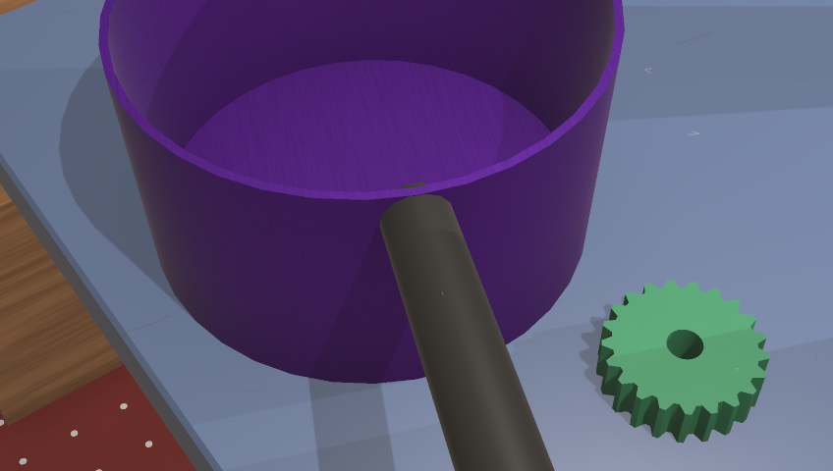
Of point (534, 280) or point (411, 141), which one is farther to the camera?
point (411, 141)

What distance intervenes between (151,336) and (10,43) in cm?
17.8

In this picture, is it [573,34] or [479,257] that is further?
[573,34]

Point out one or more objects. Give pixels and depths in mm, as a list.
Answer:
- pot (365, 133): 499 mm

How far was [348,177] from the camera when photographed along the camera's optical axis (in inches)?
19.03

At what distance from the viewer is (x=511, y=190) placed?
1.210 ft

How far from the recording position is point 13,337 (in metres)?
1.14

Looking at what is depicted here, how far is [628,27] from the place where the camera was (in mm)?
548

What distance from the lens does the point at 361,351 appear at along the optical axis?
41.0 centimetres

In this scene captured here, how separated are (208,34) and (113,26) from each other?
2.91 inches

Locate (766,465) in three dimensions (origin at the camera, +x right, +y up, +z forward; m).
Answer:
(0.113, -0.074, 0.404)

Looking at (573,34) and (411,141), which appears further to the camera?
(411,141)

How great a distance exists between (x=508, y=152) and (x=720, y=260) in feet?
0.30

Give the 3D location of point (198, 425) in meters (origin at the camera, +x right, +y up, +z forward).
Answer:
(-0.072, -0.063, 0.414)

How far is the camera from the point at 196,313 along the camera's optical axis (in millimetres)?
437

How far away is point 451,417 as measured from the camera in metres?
0.29

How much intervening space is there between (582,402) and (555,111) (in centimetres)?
12.6

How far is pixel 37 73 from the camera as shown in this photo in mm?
530
